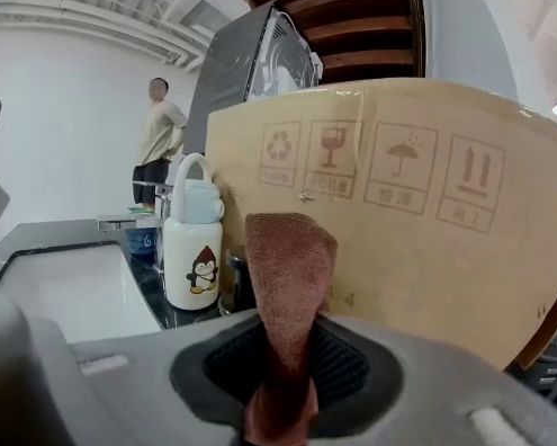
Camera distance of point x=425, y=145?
3.9 in
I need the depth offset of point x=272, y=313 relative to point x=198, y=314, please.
-5.2 in
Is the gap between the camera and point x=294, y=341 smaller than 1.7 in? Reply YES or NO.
NO
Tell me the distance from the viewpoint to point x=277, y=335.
3.3 in
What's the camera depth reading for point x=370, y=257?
5.5 in
